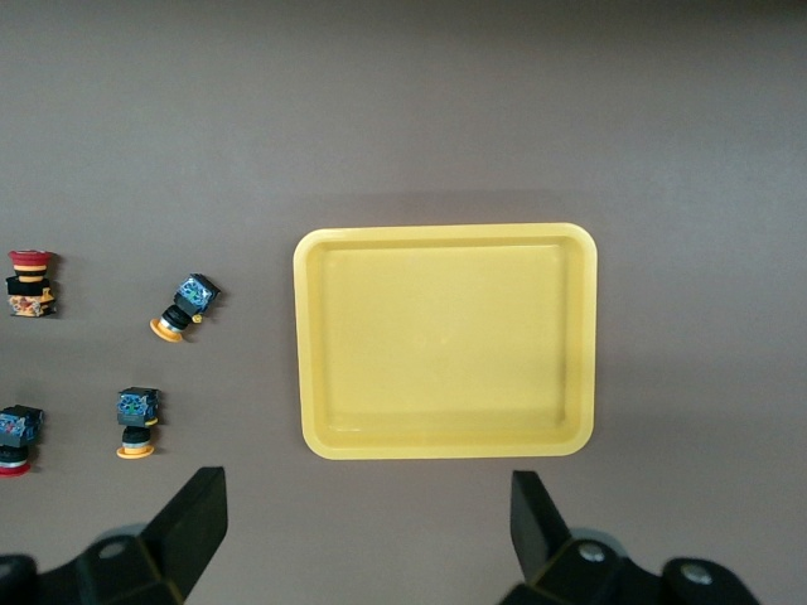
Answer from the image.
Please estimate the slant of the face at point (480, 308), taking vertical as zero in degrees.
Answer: 90
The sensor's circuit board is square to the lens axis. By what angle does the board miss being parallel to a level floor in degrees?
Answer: 7
